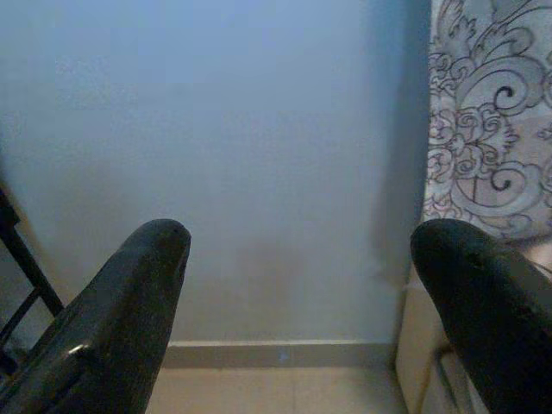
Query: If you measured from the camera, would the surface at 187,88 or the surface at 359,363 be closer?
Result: The surface at 187,88.
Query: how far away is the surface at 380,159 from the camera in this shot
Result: 0.557 metres.
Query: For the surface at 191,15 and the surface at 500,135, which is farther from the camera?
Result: The surface at 191,15.
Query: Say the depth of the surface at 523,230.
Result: 0.347 metres.
